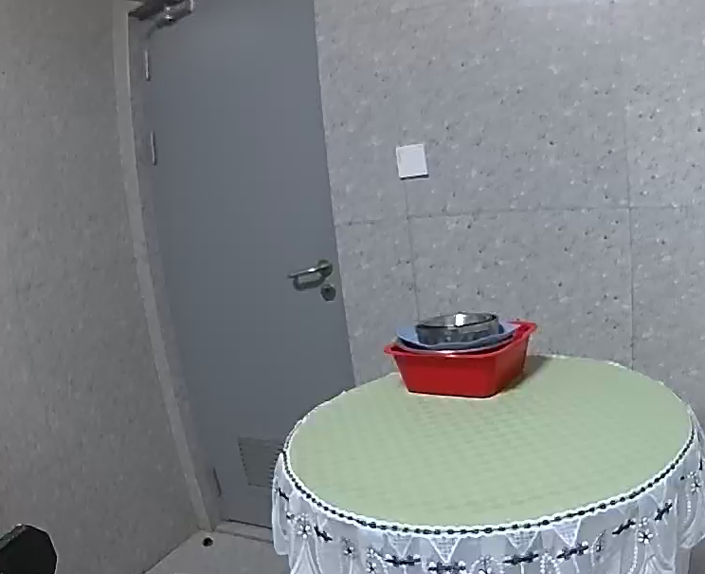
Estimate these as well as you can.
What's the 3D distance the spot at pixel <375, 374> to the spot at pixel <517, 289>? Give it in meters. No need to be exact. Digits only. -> 0.5
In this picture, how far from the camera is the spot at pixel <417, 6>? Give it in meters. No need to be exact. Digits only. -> 1.5
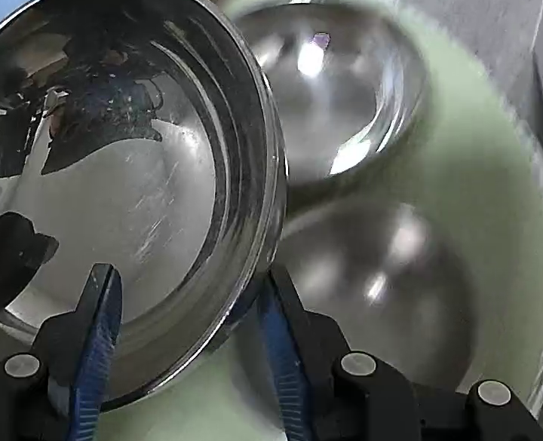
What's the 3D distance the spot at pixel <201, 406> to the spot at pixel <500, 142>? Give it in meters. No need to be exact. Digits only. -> 0.2
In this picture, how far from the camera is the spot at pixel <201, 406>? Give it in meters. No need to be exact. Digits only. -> 0.2
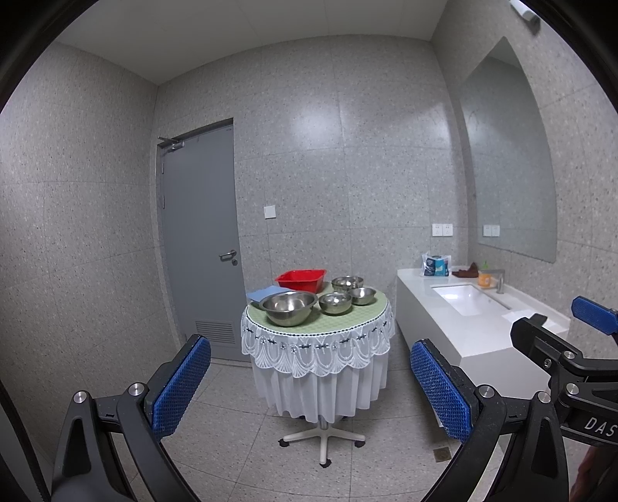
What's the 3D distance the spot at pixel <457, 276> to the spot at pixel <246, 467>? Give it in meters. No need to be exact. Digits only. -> 1.8
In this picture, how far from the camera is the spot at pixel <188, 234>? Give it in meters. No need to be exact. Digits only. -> 2.0
